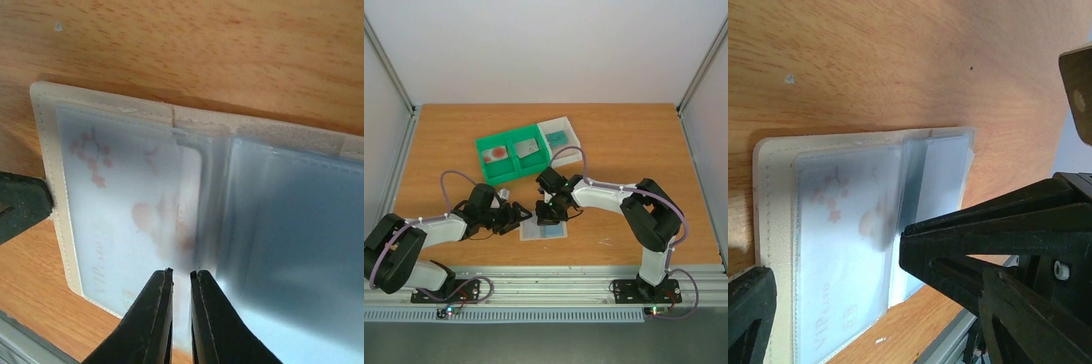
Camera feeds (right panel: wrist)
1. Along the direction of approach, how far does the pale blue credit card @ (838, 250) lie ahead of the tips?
2.5 centimetres
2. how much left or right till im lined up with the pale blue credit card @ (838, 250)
1.6 centimetres left
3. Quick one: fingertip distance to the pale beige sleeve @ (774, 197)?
4.3 centimetres
